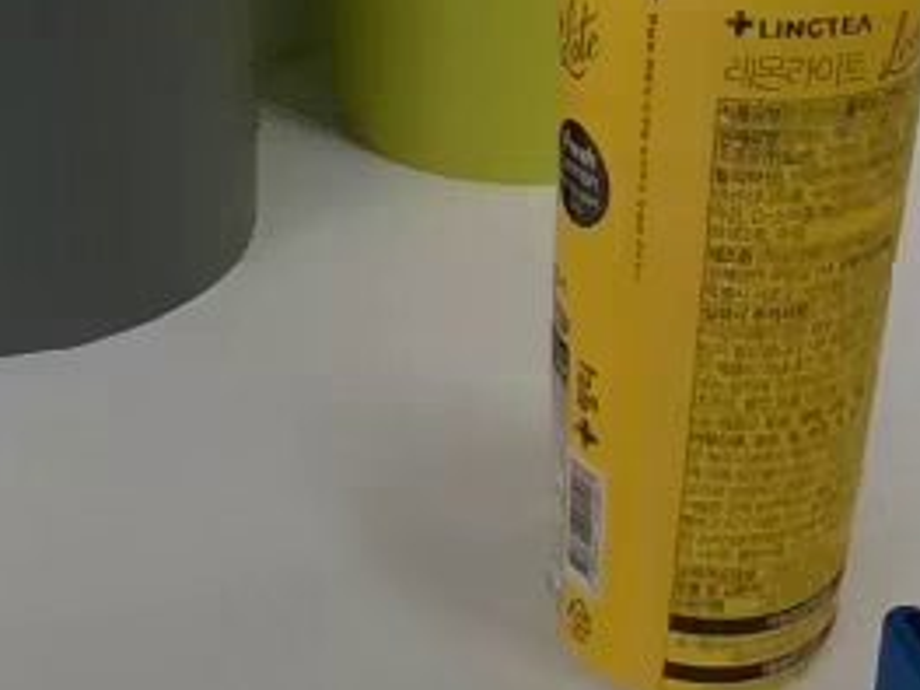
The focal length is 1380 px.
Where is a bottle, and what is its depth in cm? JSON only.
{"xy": [746, 26], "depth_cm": 20.9}
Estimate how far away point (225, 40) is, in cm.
41.1
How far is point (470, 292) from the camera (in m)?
0.435
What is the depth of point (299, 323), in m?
0.423
